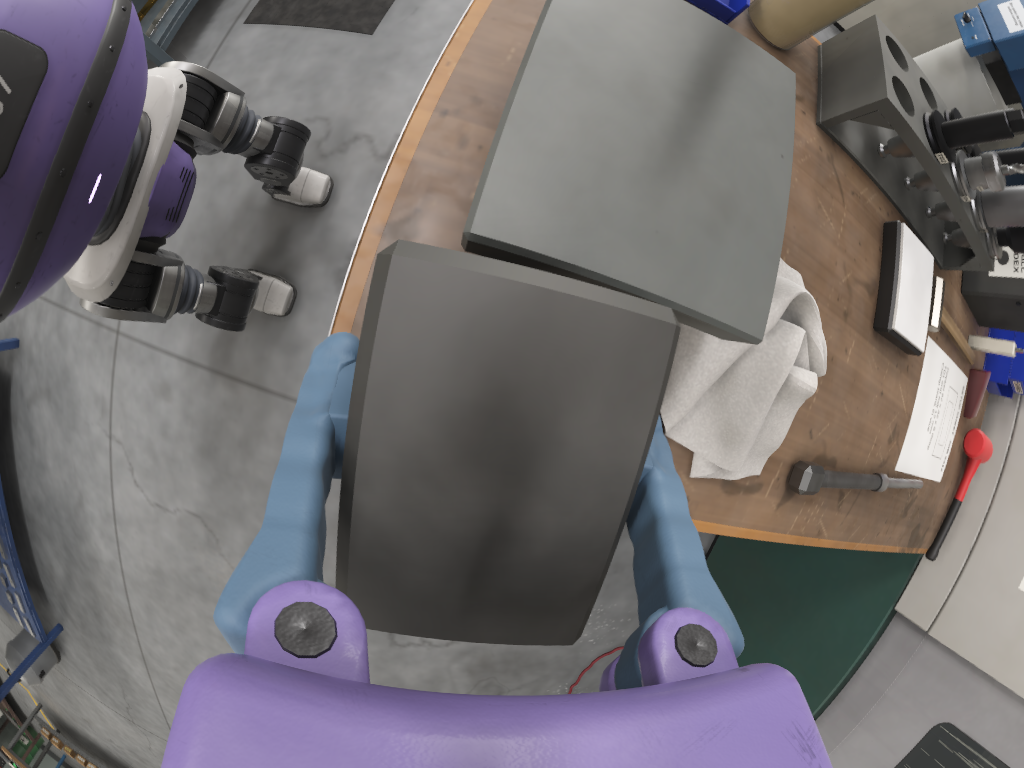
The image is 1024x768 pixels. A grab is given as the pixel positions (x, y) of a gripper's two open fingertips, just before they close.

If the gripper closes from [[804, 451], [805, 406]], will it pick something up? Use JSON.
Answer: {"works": false, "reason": "misses"}

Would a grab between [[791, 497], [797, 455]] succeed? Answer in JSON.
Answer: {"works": true}

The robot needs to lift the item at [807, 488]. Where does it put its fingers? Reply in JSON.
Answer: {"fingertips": [[792, 494], [808, 455]]}

